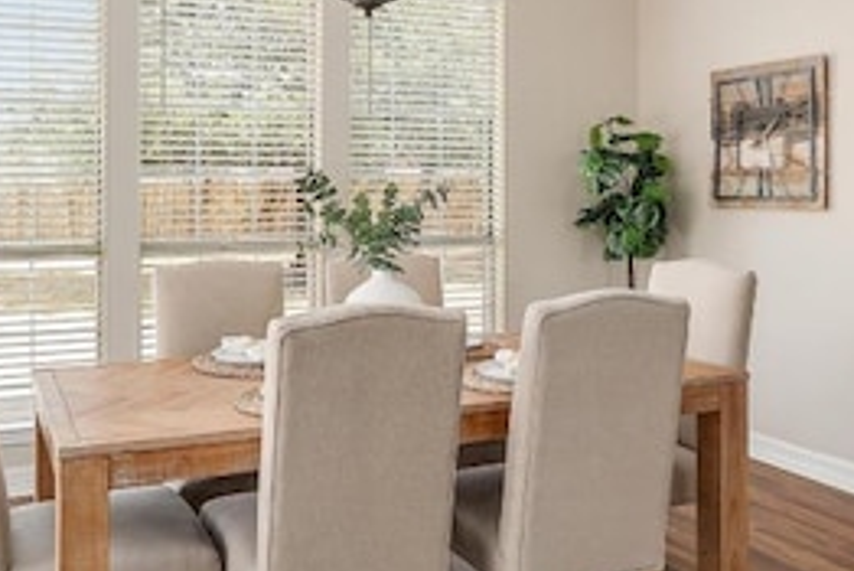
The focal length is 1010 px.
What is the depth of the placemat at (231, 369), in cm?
296.5
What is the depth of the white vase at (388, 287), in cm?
301.2
